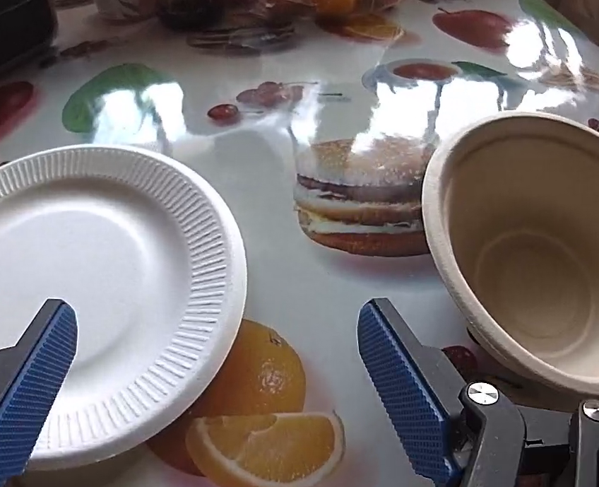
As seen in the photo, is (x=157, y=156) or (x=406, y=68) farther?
(x=406, y=68)

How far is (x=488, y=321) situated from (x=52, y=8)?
41.5 centimetres

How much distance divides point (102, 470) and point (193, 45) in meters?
0.314

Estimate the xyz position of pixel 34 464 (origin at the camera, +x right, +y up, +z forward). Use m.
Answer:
(-0.084, -0.079, 0.114)

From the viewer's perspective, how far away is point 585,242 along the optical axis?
18.2 cm

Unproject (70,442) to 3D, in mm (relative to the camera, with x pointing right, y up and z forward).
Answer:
(-73, -71, 122)

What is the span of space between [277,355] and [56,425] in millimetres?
88

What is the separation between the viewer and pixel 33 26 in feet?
0.984

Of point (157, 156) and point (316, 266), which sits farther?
point (157, 156)

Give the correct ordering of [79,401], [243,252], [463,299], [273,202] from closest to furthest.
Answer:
[463,299] < [79,401] < [243,252] < [273,202]

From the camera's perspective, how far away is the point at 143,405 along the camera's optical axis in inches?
5.40

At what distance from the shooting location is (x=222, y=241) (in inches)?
7.36

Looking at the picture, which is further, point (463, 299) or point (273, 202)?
point (273, 202)

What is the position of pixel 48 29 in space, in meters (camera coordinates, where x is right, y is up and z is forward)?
(-0.228, 0.197, 0.316)

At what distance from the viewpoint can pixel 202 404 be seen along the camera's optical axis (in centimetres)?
15.3

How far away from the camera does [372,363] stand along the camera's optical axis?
11.2 cm

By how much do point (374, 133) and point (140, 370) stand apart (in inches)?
7.13

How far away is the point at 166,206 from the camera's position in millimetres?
204

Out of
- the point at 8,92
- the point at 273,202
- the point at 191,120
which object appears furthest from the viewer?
the point at 8,92

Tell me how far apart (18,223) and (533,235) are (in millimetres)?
263

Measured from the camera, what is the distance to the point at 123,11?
1.177 ft

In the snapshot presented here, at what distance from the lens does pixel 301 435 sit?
14.7 cm

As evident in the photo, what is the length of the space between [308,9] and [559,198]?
268mm
